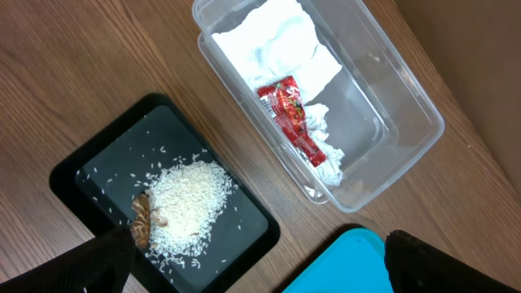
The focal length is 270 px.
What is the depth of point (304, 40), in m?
0.40
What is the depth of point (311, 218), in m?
0.42
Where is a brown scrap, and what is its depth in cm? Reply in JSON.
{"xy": [143, 219], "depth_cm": 36.0}
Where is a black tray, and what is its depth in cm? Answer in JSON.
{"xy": [89, 176], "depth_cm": 36.6}
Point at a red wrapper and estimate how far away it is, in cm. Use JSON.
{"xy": [291, 118], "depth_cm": 38.1}
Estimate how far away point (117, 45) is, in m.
0.38
